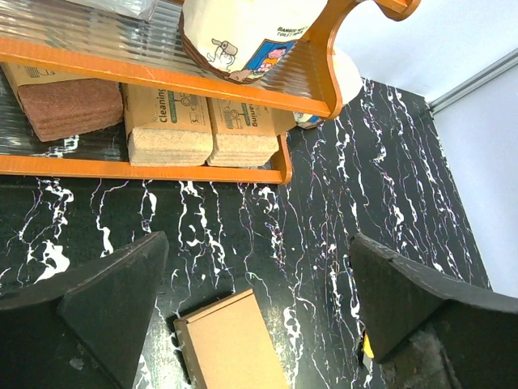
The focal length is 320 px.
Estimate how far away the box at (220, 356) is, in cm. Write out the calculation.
True size ≈ 10.1 cm
Edge pixels: (188, 369), (269, 338)
Apparent size = sqrt((269 - 188)^2 + (369 - 338)^2) = 87 px
Depth = focal length * true size / apparent size = 320 * 10.1 / 87 = 37.1 cm
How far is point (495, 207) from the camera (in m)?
0.791
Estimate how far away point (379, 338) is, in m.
0.113
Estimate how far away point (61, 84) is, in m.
0.343
